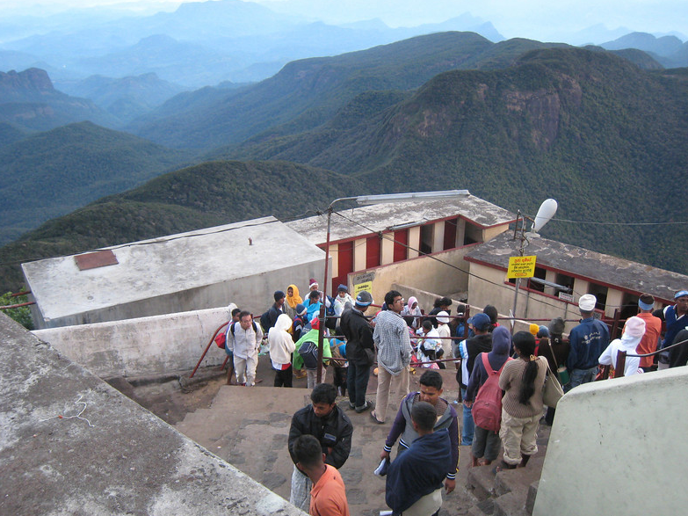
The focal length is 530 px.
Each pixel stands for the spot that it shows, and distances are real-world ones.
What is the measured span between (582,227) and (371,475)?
37.9m

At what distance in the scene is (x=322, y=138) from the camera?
222 feet

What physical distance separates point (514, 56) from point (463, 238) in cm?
6430

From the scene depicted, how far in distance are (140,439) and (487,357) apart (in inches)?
123

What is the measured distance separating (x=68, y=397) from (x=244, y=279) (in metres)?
8.17

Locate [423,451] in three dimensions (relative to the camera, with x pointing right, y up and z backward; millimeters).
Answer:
(535, -1294, -3573)

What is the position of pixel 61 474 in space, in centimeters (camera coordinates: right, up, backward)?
(-136, -104, -257)

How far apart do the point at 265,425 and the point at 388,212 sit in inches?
569

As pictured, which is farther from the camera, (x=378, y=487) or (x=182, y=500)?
(x=378, y=487)

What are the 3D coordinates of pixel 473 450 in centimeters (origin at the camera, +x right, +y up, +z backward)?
(123, -184, -510)

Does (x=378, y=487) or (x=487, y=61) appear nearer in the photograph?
(x=378, y=487)

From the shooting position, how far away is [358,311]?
597 cm

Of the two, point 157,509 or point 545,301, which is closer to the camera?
point 157,509

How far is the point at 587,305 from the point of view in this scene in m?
5.98

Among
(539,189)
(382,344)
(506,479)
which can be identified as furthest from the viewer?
(539,189)

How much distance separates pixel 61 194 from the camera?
6860 centimetres

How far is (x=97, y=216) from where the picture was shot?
96.3ft

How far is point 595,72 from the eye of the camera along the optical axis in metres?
52.3

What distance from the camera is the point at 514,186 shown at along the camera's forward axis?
44940mm

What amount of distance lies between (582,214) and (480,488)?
135ft

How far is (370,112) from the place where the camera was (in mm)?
68655

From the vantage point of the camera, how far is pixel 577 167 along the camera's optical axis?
4659cm

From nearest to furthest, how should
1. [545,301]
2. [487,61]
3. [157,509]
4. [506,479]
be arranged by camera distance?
[157,509]
[506,479]
[545,301]
[487,61]
